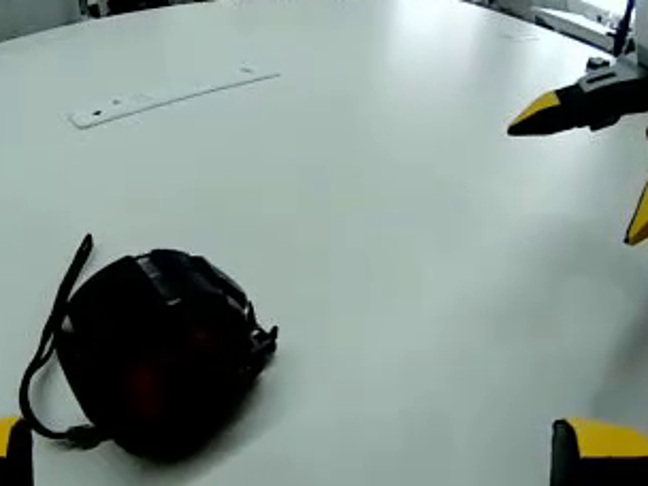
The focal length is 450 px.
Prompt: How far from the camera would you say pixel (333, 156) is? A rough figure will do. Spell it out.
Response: Four hundred forty-two millimetres.

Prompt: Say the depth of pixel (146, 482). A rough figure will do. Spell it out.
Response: One hundred eighty-three millimetres.

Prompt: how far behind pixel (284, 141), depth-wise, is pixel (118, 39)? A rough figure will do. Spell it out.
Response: Three hundred five millimetres.

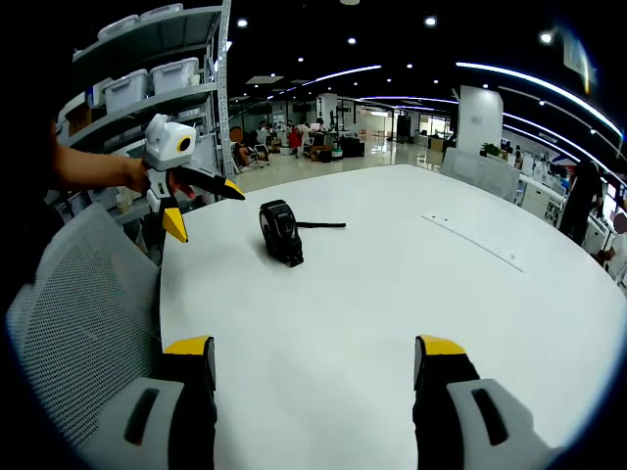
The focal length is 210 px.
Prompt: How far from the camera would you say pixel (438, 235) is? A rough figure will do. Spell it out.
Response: Four hundred four millimetres.

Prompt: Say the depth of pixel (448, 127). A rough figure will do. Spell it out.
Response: Four thousand four hundred twenty-five millimetres.

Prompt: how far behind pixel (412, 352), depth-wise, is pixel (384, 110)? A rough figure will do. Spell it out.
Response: Five thousand sixteen millimetres.

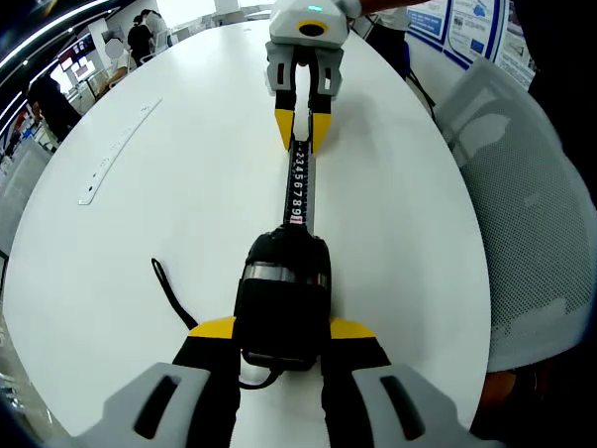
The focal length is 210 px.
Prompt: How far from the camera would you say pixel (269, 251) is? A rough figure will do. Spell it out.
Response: Ninety-three millimetres.

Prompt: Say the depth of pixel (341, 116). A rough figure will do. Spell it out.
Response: Two hundred eighty-eight millimetres.

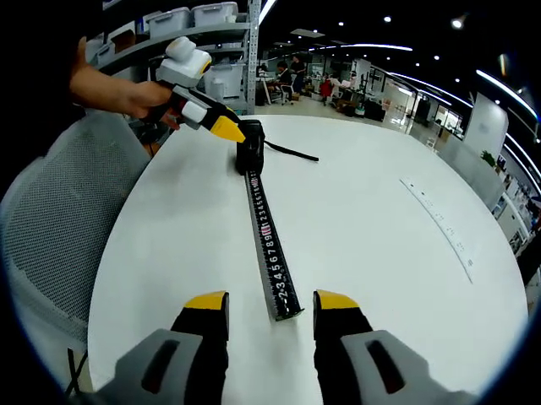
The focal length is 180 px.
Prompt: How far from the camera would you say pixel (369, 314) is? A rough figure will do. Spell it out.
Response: One hundred forty-eight millimetres.

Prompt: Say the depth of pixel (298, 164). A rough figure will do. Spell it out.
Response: Three hundred forty-nine millimetres.

